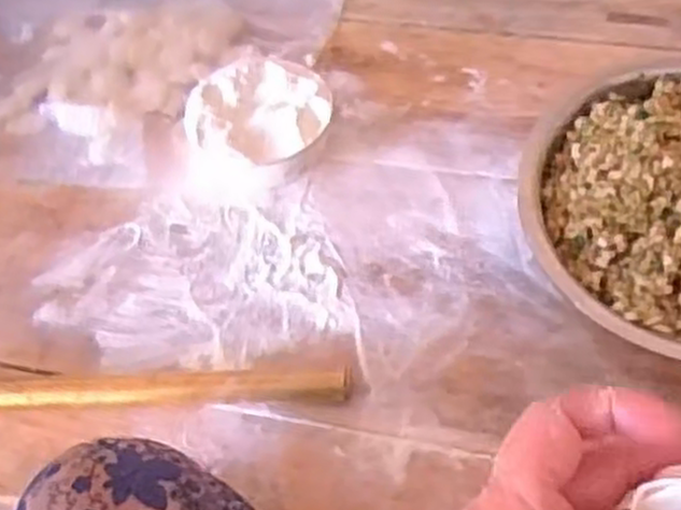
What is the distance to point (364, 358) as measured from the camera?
24.05 inches

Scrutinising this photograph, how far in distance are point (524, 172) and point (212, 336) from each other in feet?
0.861

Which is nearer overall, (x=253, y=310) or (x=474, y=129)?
(x=253, y=310)

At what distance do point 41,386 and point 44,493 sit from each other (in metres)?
0.231

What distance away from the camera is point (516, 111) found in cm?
72.7

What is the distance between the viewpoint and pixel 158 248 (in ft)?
2.233

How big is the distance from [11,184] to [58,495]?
411 mm

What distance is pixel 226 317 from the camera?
64.1 cm

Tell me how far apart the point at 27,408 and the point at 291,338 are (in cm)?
19.5

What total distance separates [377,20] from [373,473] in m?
0.437

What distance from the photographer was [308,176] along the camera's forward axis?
700mm

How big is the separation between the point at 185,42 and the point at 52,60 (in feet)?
0.419

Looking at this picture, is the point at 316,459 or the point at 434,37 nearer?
the point at 316,459

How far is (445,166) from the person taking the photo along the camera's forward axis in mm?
702

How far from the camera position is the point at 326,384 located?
0.579 m

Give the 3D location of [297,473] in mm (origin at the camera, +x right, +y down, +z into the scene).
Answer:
(-30, 152, 573)

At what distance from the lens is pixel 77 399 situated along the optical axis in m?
0.588

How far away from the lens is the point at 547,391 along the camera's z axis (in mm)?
592

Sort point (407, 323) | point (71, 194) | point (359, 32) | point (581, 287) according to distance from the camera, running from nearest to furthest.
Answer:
point (581, 287)
point (407, 323)
point (71, 194)
point (359, 32)

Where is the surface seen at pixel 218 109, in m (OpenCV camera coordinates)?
(-0.097, -0.116, 0.667)

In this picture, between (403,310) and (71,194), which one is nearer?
(403,310)

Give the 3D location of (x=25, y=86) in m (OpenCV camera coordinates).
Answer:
(-0.289, -0.154, 0.767)

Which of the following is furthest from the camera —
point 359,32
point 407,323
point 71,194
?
point 359,32
